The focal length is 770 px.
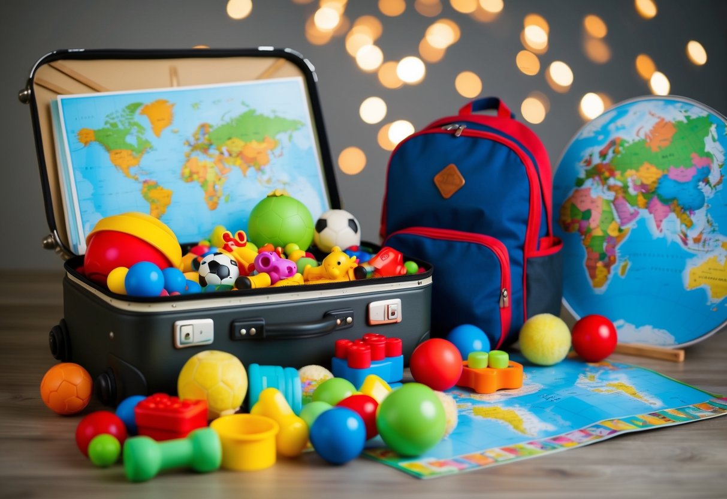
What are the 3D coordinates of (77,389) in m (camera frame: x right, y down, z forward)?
(-0.42, 0.21, 1.14)

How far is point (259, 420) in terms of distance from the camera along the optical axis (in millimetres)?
982

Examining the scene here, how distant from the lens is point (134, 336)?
110 centimetres

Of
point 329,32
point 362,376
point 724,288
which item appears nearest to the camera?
point 362,376

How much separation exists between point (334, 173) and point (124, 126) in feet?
1.55

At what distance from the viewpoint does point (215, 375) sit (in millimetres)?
1040

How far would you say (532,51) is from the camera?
240cm

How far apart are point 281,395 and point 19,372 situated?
1.98 feet

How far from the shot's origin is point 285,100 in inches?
70.6

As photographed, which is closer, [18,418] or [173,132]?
[18,418]

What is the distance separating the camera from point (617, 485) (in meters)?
0.93

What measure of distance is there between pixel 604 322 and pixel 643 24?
131cm

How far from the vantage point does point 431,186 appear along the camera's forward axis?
1521mm

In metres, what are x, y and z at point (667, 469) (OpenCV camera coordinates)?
(0.39, 0.28, 0.98)

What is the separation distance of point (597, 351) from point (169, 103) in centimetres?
104

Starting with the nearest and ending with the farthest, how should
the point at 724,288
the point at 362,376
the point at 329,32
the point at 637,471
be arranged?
the point at 637,471
the point at 362,376
the point at 724,288
the point at 329,32

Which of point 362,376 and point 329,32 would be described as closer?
point 362,376

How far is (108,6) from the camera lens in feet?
7.38

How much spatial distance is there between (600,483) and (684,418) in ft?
0.91

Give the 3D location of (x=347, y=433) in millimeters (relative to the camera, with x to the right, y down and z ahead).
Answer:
(-19, 227, 950)

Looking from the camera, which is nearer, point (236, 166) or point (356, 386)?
point (356, 386)

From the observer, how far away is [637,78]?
2393 mm

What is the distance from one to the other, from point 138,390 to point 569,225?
3.17ft
